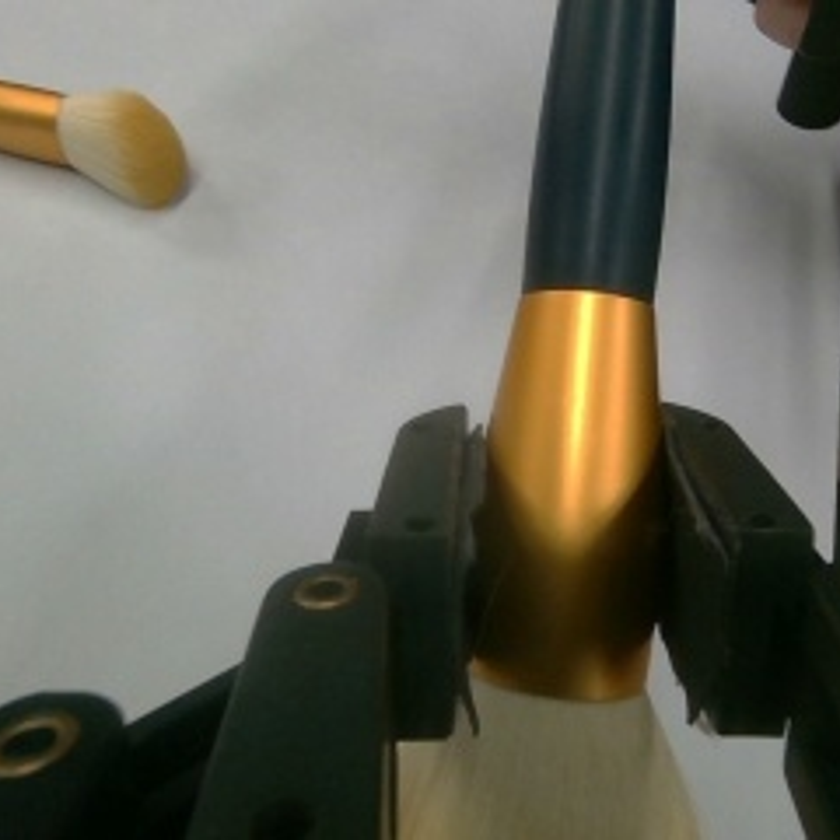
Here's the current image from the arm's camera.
Operator: The copper ferrule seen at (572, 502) lands on which side, right or left, if the image is flipped side-to-side?
Robot: Left.
Operator: To move the copper ferrule to the centre of the picture, should it be slid left or right?
Robot: Left.
